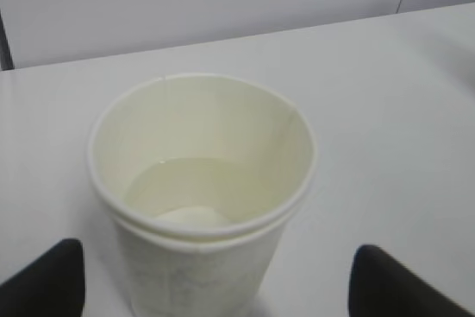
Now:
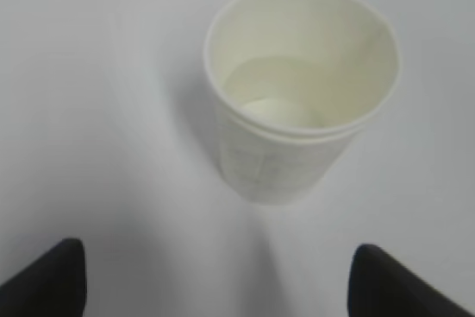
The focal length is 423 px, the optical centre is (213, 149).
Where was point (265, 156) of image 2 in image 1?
[173, 275]
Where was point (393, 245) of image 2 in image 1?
out of view
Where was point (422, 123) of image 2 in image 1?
[355, 231]
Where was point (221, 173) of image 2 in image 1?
[132, 312]
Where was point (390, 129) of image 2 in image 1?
[323, 241]
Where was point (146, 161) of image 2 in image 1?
hidden
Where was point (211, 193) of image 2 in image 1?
out of view
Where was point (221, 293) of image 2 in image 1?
out of view
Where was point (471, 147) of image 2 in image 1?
[411, 253]
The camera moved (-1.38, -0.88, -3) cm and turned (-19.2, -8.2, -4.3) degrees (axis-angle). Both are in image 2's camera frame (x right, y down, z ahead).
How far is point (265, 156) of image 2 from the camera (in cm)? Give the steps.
In image 1: (173, 275)
Lens distortion: small
Corrected for the turn = (173, 275) rotated by (19.2, 8.2, 4.3) degrees = (231, 128)
Shift in x = 231 - 265 = -34 px
Pixels from centre = 231 - 213 = 18 px
Depth = (focal length · move right - pixels from centre · move ahead) / shift = (423 · (-1.38) - 18 · (-3)) / (-34) = (-583.74 - (-54)) / (-34) = -529.74 / (-34) = 15.6 cm
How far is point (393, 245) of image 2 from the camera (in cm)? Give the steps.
In image 1: out of view, so can't triangulate
Depth by eye ≈ 20.1 cm
